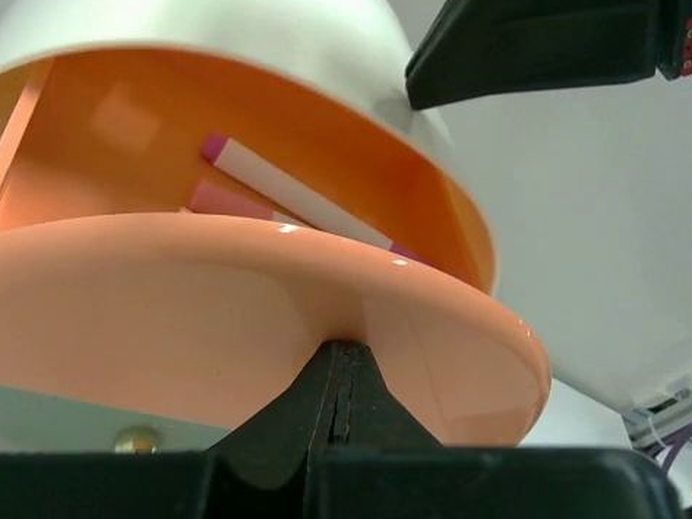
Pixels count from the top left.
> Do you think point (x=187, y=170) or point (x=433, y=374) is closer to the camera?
point (x=433, y=374)
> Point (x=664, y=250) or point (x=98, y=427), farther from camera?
point (x=664, y=250)
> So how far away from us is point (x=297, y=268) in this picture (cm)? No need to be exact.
about 12cm
